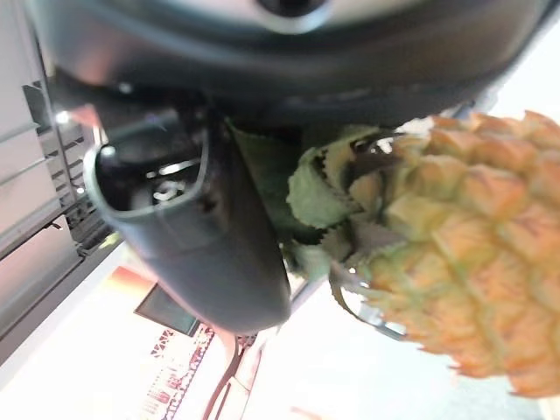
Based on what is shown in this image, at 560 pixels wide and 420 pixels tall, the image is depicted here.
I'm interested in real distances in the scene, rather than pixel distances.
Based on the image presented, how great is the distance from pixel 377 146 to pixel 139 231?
0.076m

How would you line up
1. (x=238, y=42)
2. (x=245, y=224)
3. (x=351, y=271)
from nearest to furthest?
(x=238, y=42), (x=245, y=224), (x=351, y=271)

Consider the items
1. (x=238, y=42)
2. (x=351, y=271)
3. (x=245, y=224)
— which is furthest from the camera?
(x=351, y=271)

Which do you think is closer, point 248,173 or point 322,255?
point 248,173

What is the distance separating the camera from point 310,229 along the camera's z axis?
9.3 centimetres

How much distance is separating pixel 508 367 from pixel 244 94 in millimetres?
106

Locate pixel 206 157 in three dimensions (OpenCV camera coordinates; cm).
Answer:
(-1.5, -1.3, 5.5)

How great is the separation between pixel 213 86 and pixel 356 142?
52mm

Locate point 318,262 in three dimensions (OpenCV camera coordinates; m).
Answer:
(0.015, 0.016, 0.094)

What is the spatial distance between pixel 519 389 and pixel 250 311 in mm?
90

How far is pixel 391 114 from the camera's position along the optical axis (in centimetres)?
6.0

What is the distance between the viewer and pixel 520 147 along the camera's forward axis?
79 mm

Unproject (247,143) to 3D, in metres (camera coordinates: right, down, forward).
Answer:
(-0.009, -0.023, 0.080)

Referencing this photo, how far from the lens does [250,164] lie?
0.083 meters

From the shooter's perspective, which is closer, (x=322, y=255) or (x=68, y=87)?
(x=68, y=87)

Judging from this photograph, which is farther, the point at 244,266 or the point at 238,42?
the point at 244,266

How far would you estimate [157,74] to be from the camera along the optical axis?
49mm

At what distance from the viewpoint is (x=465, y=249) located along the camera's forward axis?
70mm

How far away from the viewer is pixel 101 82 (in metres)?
0.051

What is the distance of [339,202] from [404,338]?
0.054 meters

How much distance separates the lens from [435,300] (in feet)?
0.256

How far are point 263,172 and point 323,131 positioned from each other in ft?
0.079

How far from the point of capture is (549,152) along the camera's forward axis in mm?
76
